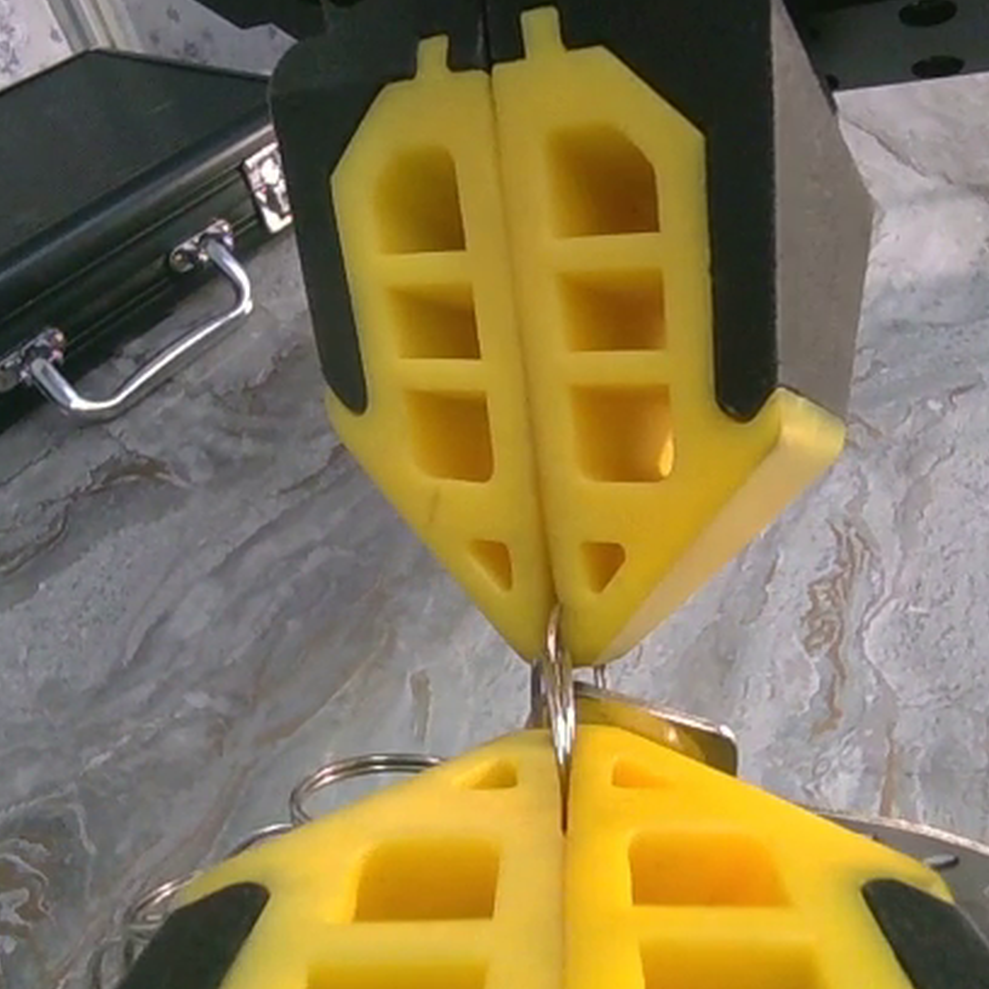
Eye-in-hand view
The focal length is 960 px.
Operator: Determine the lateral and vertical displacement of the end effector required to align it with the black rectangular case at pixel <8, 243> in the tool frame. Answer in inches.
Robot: Left 9.1in, down 1.2in
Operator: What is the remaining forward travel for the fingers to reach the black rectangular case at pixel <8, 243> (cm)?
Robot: Around 32.0cm
